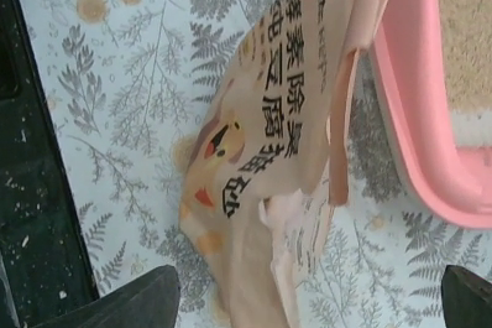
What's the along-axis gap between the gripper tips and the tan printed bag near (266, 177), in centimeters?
Approx. 11.8 centimeters.
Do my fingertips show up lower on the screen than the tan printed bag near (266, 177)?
Yes.
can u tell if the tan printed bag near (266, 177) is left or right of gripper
It's left for the tan printed bag near (266, 177).
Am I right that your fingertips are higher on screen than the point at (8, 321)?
Yes.
